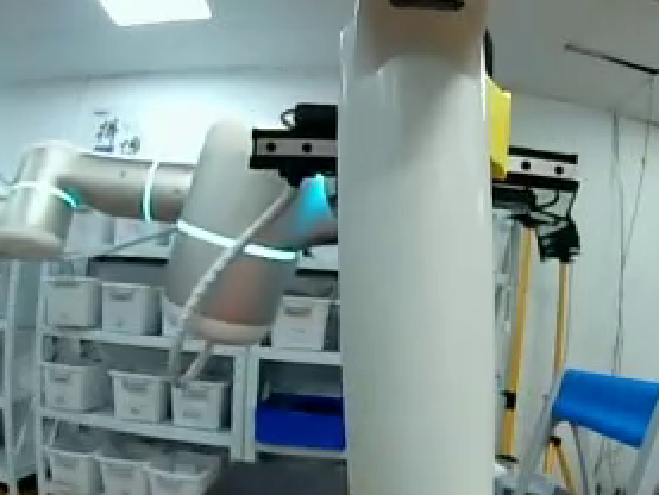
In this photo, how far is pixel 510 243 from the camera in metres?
2.220

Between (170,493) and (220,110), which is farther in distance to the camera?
(220,110)

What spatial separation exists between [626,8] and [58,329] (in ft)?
10.220

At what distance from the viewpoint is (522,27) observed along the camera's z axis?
2244 mm

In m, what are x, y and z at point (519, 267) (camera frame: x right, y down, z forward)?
(0.860, 0.079, 2.170)

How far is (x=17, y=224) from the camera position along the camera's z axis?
0.676 m

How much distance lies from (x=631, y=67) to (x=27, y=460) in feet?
13.390

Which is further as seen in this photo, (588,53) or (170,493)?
(588,53)

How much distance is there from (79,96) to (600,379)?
11.841 feet

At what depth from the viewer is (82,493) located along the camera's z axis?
7.066 ft

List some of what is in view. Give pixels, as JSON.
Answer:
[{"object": "white pipette", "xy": [417, 296]}]

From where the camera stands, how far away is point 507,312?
7.023 feet

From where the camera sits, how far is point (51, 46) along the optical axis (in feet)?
8.974

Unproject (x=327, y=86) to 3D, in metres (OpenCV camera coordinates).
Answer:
(-0.042, -0.989, 2.997)

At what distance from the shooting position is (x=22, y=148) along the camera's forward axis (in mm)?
3134

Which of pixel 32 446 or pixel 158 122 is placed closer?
pixel 32 446

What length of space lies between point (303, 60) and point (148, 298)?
1638mm

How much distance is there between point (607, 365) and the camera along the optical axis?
2559 millimetres
